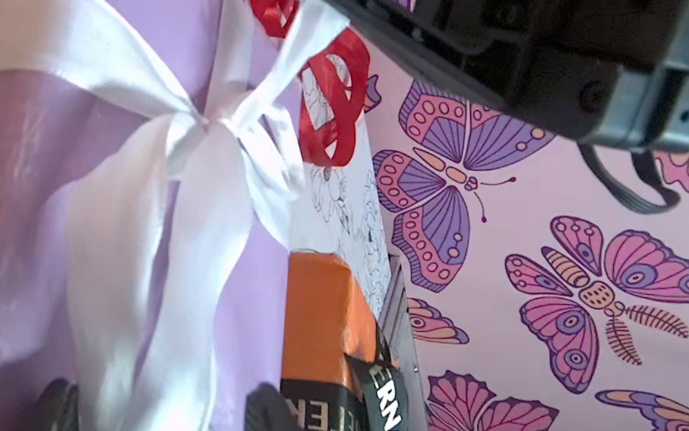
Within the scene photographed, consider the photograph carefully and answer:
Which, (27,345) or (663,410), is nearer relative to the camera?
(27,345)

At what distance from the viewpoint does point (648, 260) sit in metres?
0.696

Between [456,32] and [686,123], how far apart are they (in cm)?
5.7

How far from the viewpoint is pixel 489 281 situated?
74.8 centimetres

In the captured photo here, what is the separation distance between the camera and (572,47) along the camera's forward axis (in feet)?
0.554

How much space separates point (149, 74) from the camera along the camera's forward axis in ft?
0.373

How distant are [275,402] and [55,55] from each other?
0.072m

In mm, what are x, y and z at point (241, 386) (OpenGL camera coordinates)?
(-30, -45, -158)

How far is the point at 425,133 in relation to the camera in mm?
688

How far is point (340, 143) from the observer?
0.497 m

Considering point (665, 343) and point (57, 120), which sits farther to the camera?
point (665, 343)

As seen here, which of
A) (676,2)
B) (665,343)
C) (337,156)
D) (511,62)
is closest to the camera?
(676,2)

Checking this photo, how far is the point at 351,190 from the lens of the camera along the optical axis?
0.572 m

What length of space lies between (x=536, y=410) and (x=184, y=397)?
2.512ft

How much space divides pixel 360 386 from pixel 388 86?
47.2 cm

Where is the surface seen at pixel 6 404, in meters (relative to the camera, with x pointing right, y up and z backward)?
(-0.057, -0.031, -0.083)

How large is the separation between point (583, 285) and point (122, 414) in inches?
27.20

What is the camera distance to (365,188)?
2.072 ft

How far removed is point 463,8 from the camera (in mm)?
172

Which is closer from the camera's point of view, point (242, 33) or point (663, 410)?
point (242, 33)

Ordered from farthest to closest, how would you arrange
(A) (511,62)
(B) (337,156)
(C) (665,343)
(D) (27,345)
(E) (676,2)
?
1. (C) (665,343)
2. (B) (337,156)
3. (A) (511,62)
4. (E) (676,2)
5. (D) (27,345)

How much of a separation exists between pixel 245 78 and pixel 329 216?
1.111 feet

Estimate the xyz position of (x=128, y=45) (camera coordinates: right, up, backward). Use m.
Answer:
(-0.047, 0.035, -0.107)
